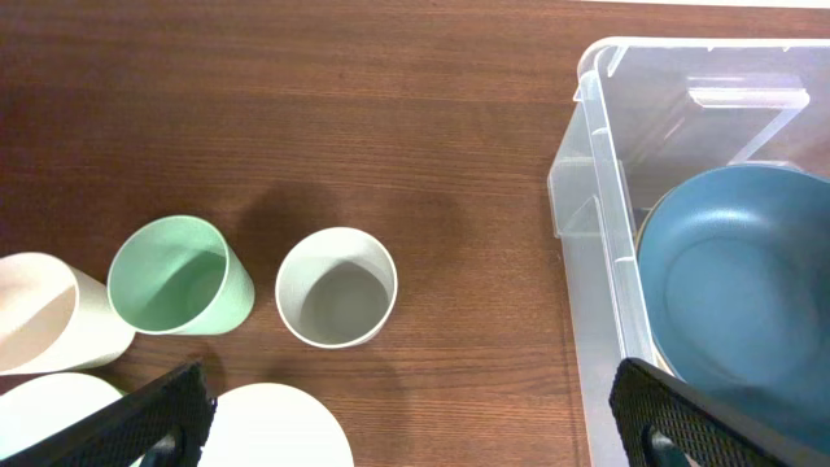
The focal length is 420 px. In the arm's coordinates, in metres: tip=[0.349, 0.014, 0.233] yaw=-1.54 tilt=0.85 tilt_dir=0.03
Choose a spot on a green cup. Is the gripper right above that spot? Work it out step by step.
Green cup: pixel (179, 286)
Spot straight below the gripper: (412, 402)
Gap right in the image ≈ -0.184 m
Gap up in the image ≈ 0.081 m
Image right, in the arm's axes = (cos(yaw), sin(yaw)) = (cos(-1.54), sin(-1.54)) = (0.031, -1.000)
Image up, in the arm's axes = (-sin(yaw), cos(yaw)) = (1.000, 0.031)
Move = gap right × image right + gap up × image up = -0.184 × (0.031, -1.000) + 0.081 × (1.000, 0.031) = (0.075, 0.187) m
Goal = tip + move = (0.349, 0.014) + (0.075, 0.187) = (0.424, 0.201) m
Distance to move = √(0.075² + 0.187²) = 0.201 m
Lined up (within 0.02 m)? 0.201 ≥ 0.02, so no
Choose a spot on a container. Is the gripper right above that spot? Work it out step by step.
Container: pixel (695, 104)
Spot straight below the gripper: (412, 402)
Gap right in the image ≈ 0.204 m
Gap up in the image ≈ 0.203 m
Image right, in the arm's axes = (cos(yaw), sin(yaw)) = (cos(-1.54), sin(-1.54)) = (0.031, -1.000)
Image up, in the arm's axes = (-sin(yaw), cos(yaw)) = (1.000, 0.031)
Move = gap right × image right + gap up × image up = 0.204 × (0.031, -1.000) + 0.203 × (1.000, 0.031) = (0.209, -0.198) m
Goal = tip + move = (0.349, 0.014) + (0.209, -0.198) = (0.558, -0.184) m
Distance to move = √(0.209² + (-0.198)²) = 0.288 m
Lined up (within 0.02 m)? 0.288 ≥ 0.02, so no
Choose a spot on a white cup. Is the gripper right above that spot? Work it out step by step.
White cup: pixel (335, 287)
Spot straight below the gripper: (412, 402)
Gap right in the image ≈ -0.065 m
Gap up in the image ≈ 0.087 m
Image right, in the arm's axes = (cos(yaw), sin(yaw)) = (cos(-1.54), sin(-1.54)) = (0.031, -1.000)
Image up, in the arm's axes = (-sin(yaw), cos(yaw)) = (1.000, 0.031)
Move = gap right × image right + gap up × image up = -0.065 × (0.031, -1.000) + 0.087 × (1.000, 0.031) = (0.085, 0.068) m
Goal = tip + move = (0.349, 0.014) + (0.085, 0.068) = (0.434, 0.082) m
Distance to move = √(0.085² + 0.068²) = 0.109 m
Lined up (within 0.02 m)? 0.109 ≥ 0.02, so no
